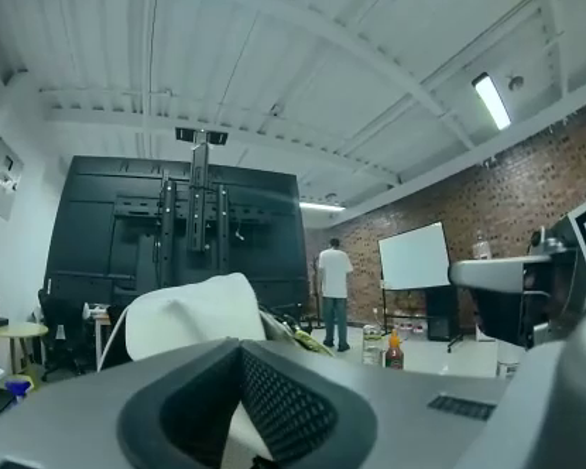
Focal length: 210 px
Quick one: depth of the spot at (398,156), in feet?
11.9
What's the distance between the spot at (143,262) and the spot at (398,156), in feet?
13.6
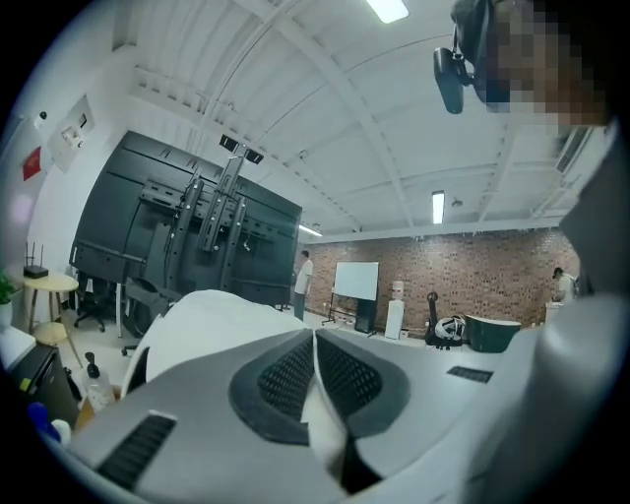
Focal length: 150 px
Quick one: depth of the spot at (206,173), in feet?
2.0
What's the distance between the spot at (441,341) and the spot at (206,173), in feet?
10.3
